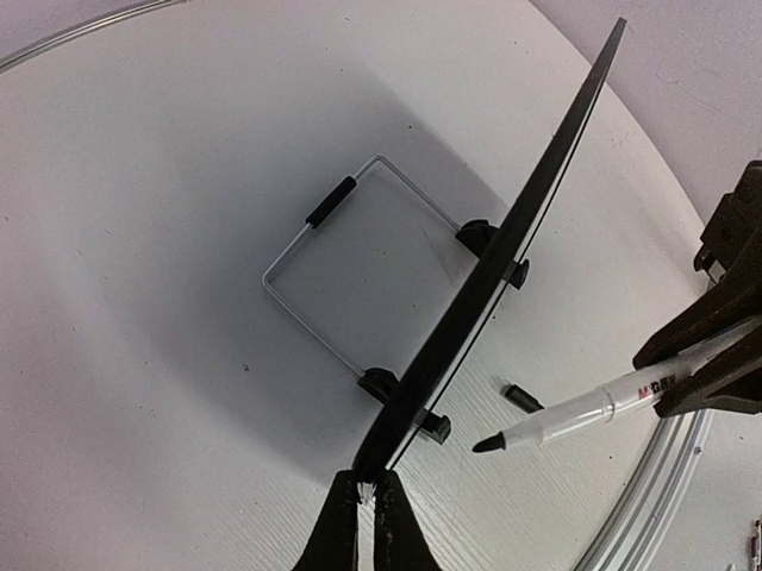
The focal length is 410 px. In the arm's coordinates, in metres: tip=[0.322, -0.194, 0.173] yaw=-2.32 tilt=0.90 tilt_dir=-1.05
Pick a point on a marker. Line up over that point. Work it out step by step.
Marker: at (638, 389)
Where the gripper would land: (280, 454)
Offset right in the picture ≈ 0.058 m
Offset up in the picture ≈ 0.018 m
Picture right, in the arm's axes = (cos(yaw), sin(yaw)) = (cos(-2.32), sin(-2.32)) = (-0.681, -0.732)
Picture up, in the arm's axes = (-sin(yaw), cos(yaw)) = (0.732, -0.681)
Move = offset right · picture right + offset up · picture up = 0.058 · (-0.681, -0.732) + 0.018 · (0.732, -0.681) = (-0.026, -0.055) m
Goal = tip + move = (0.322, -0.194) + (-0.026, -0.055) = (0.296, -0.249) m
Length of the move = √((-0.026)² + (-0.055)²) = 0.061 m
Lined up to begin with (within 0.02 m)? 0.061 ≥ 0.02, so no
